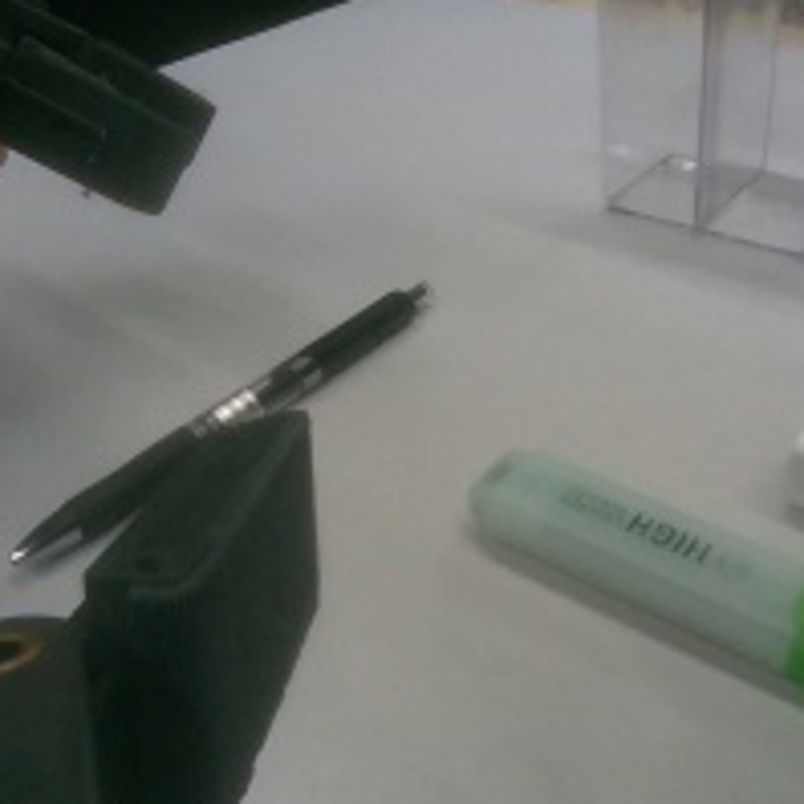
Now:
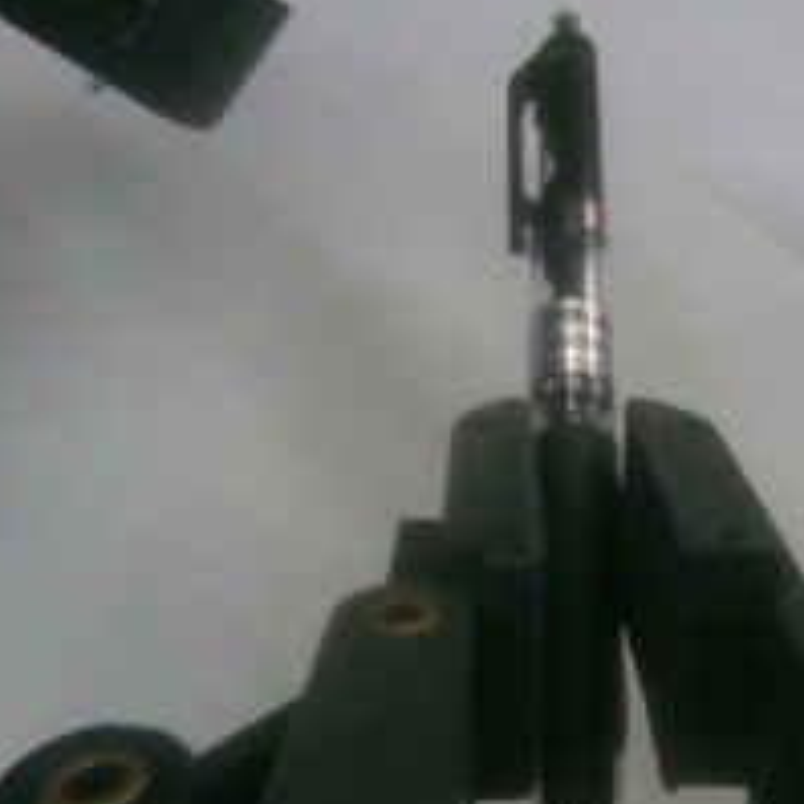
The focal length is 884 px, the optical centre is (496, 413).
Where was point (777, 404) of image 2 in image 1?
[512, 316]
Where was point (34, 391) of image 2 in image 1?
[10, 399]
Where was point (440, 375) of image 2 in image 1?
[271, 345]
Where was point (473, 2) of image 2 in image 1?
[326, 140]
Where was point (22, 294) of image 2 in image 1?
[6, 354]
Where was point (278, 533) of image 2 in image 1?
[153, 440]
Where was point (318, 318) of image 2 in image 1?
[193, 331]
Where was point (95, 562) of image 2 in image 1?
[39, 471]
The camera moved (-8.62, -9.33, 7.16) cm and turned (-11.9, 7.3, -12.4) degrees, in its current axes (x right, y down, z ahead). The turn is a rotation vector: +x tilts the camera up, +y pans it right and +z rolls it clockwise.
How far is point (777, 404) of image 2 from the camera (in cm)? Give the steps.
Same point in image 1: (512, 316)
Lens distortion: small
Without the rotation = (512, 316) rotated by (11.9, -7.3, 12.4) degrees = (440, 117)
Shift in x = 440 - 777 = -337 px
Pixels from centre = 440 - 496 = -56 px
Depth = (focal length * move right - pixels from centre * move ahead) / shift = (884 * (-8.62) - (-56) * 7.16) / (-337) = (-7620.08 - (-400.96)) / (-337) = -7219.12 / (-337) = 21.4 cm
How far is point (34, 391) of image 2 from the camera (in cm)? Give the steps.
Same point in image 1: (10, 399)
Lens distortion: small
Without the rotation = (10, 399) rotated by (11.9, -7.3, 12.4) degrees = (-134, 71)
Shift in y = 71 - 391 = -320 px
Pixels from centre = 71 - 413 = -342 px
Depth = (focal length * move down - pixels from centre * move ahead) / shift = (884 * (-9.33) - (-342) * 7.16) / (-320) = (-8247.72 - (-2448.72)) / (-320) = -5799 / (-320) = 18.1 cm
